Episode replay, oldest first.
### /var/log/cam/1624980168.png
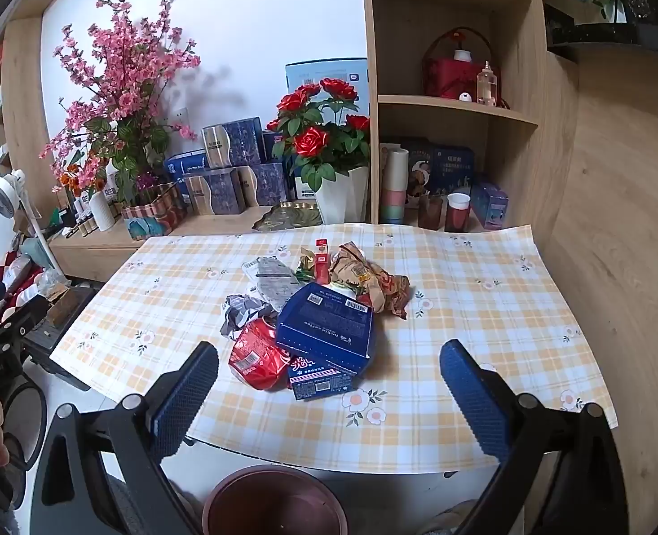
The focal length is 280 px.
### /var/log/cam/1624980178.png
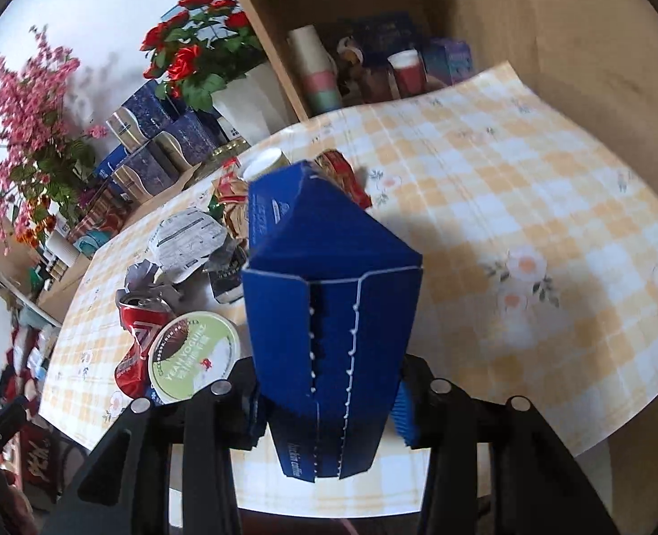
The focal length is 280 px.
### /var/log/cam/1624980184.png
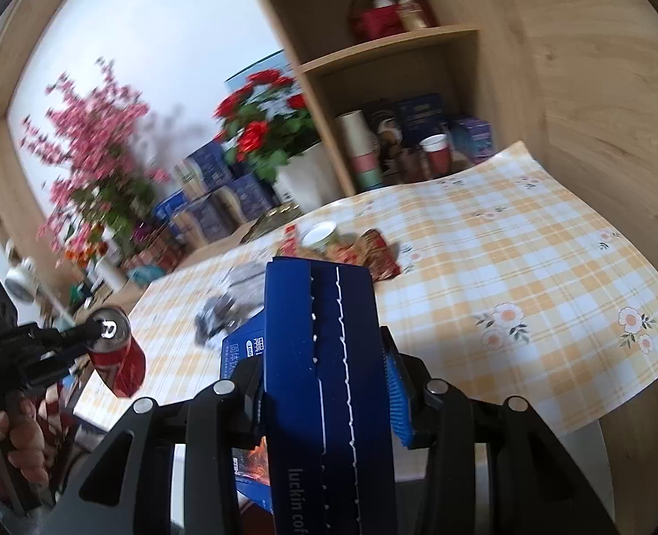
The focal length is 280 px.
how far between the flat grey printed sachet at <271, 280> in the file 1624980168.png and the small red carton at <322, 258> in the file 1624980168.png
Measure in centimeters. 11.1 cm
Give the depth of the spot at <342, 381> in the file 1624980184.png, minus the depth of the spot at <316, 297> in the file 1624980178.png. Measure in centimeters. 2.3 cm
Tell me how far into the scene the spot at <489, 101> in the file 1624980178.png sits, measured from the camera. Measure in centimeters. 37.3 cm
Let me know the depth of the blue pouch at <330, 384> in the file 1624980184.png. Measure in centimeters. 8.5 cm
